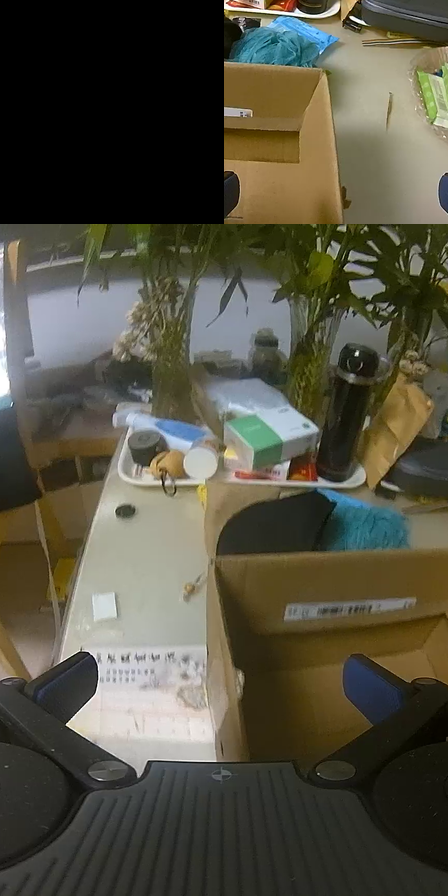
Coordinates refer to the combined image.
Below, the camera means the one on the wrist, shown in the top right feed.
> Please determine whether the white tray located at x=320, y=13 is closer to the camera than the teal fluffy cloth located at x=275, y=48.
No
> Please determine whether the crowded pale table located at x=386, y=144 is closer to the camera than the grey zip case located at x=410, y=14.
Yes
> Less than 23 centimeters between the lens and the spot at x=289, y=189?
No
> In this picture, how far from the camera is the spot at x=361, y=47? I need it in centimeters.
Approx. 56.8 centimeters
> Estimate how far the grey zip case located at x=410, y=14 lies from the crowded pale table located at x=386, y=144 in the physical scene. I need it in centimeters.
Approx. 25.4 centimeters
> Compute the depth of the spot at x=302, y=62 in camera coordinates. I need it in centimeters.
Approx. 39.4 centimeters
